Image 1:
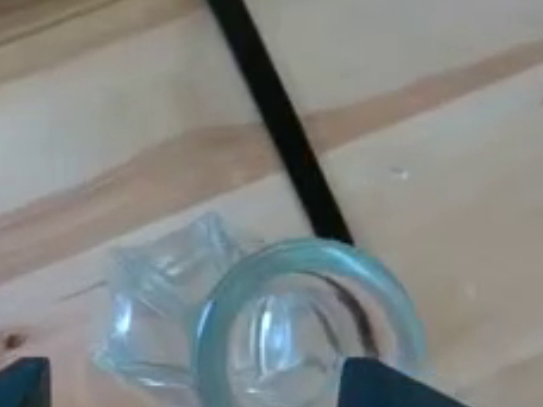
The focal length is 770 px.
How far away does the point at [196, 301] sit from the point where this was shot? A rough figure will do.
24 cm
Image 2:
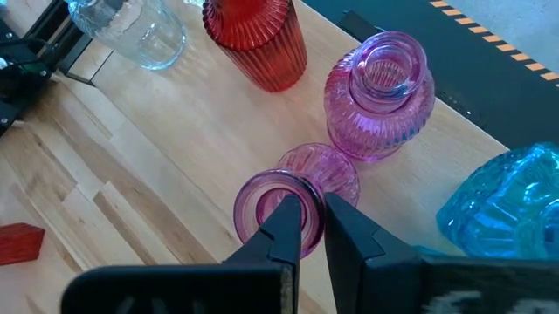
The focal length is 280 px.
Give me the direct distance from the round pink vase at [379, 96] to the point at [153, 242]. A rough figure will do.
41 cm
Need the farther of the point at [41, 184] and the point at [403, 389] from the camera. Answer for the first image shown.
the point at [41, 184]
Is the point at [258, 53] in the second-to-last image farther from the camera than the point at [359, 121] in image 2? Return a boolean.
true
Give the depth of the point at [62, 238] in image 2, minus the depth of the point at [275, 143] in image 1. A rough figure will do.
21 cm
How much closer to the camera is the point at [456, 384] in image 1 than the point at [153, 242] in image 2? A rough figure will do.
17 cm
